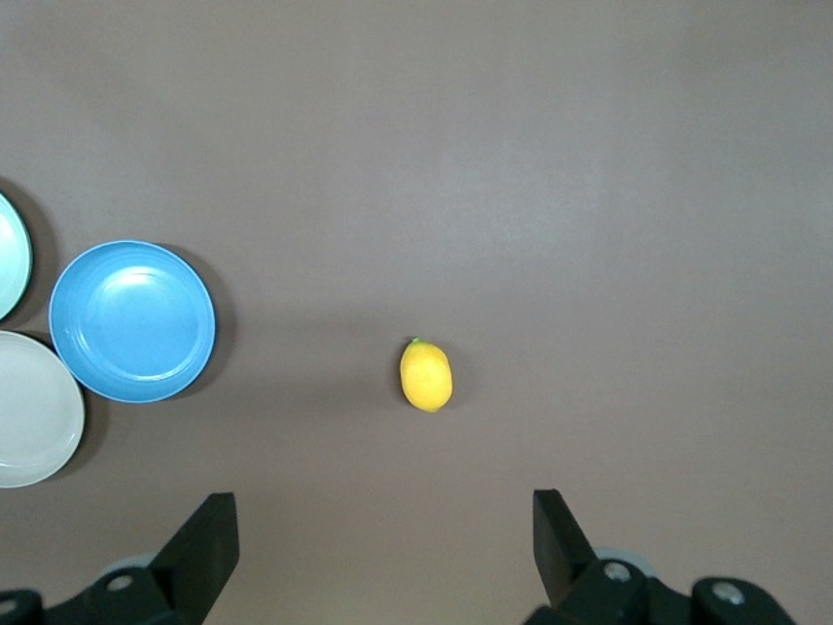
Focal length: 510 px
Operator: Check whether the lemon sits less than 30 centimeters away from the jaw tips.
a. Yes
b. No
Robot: b.
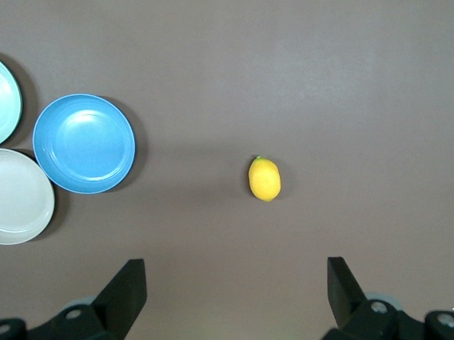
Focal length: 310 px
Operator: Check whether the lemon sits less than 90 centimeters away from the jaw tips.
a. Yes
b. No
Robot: a.
